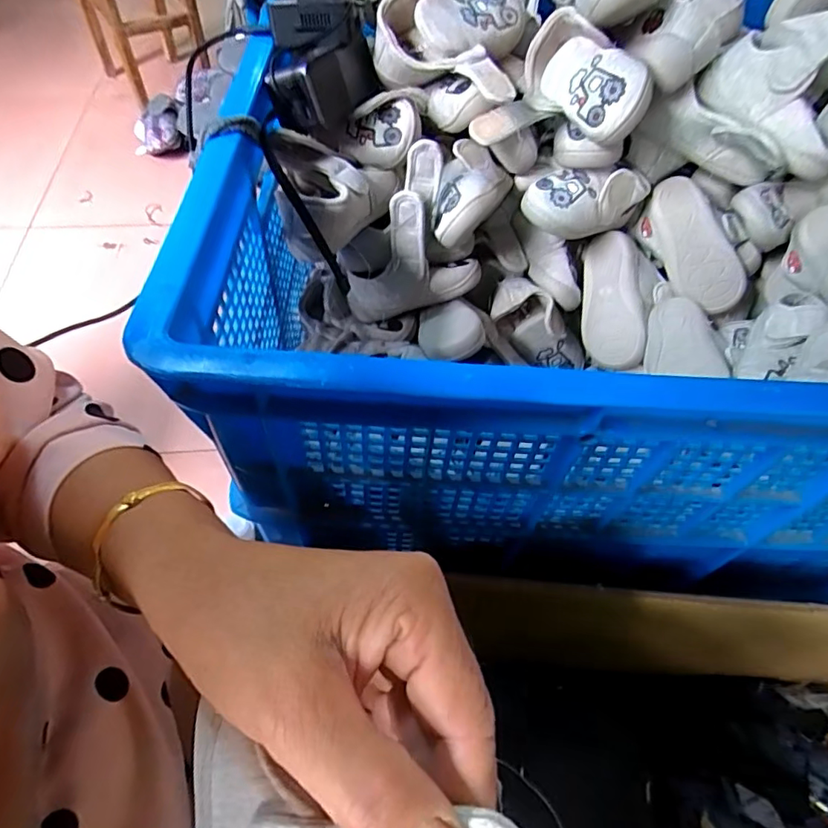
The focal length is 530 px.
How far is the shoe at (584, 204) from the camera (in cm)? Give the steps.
Edges: (521, 198), (648, 195)
Actual span parallel to the image plane ≈ 13.3 cm
Span in pixels = √((648 - 521)² + (198 - 195)²) = 127 px
Depth = focal length × actual span / span in pixels = 530 × 13.3 / 127 = 55.5 cm
